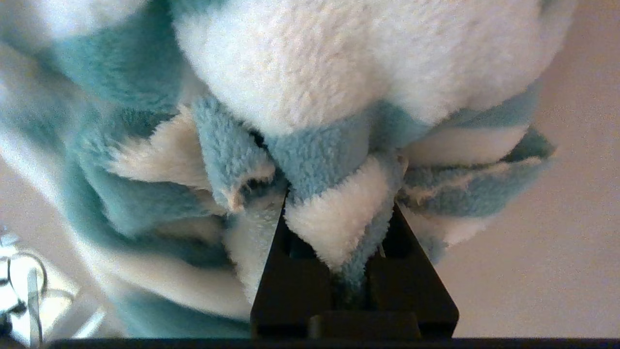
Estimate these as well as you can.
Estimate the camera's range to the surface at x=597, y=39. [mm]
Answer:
136
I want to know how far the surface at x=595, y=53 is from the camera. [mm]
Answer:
136
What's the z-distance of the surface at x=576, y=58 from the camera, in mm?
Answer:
137
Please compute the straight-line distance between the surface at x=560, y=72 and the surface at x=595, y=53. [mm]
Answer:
15
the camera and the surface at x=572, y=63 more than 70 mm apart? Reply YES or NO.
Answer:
YES.
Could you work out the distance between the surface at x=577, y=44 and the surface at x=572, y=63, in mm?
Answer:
8
